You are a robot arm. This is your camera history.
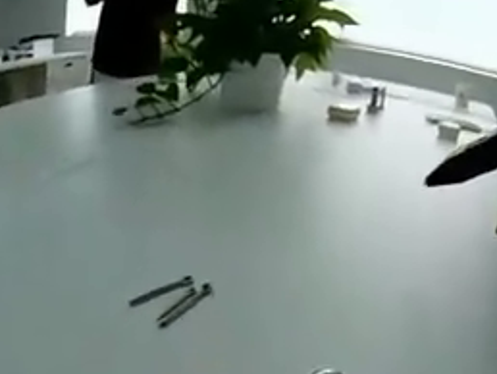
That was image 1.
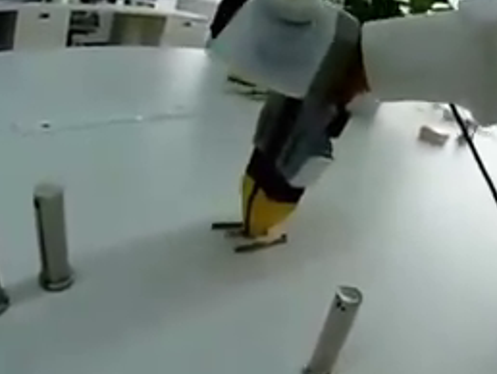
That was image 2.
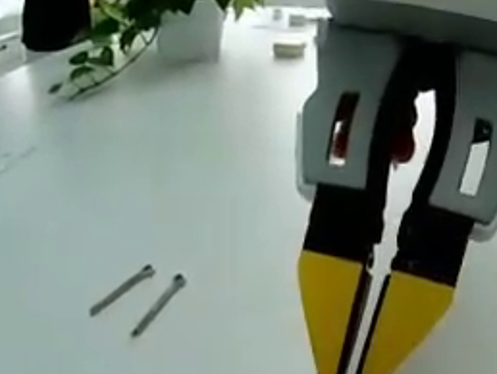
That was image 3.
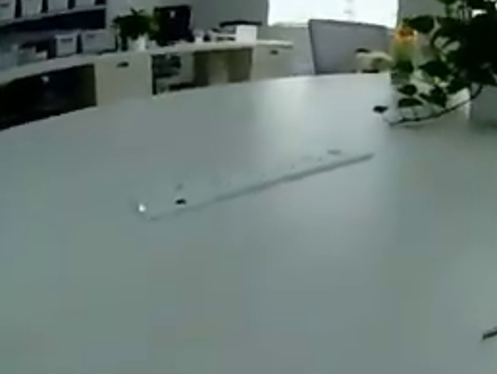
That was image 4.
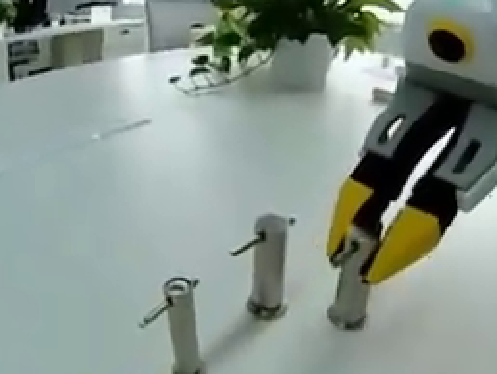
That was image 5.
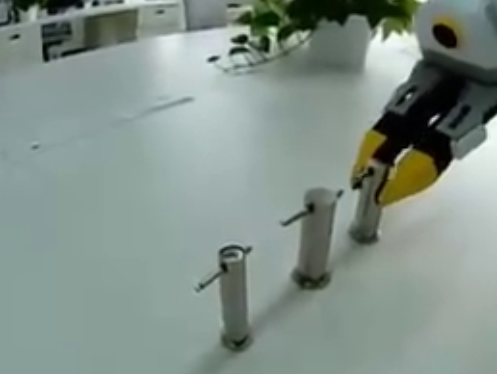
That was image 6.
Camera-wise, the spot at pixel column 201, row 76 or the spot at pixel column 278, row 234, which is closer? The spot at pixel column 278, row 234
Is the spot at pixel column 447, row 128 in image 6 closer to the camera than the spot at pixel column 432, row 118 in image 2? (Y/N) Y
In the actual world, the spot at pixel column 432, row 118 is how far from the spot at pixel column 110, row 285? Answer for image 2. 1181 millimetres
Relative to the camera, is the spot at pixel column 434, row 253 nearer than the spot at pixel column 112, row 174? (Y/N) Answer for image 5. Y
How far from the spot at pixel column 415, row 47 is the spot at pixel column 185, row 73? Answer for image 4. 3595 millimetres
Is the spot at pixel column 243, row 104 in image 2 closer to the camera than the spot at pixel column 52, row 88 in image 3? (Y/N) N
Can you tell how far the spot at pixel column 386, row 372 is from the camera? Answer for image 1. 208 millimetres
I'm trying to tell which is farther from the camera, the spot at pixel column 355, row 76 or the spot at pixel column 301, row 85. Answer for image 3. The spot at pixel column 301, row 85
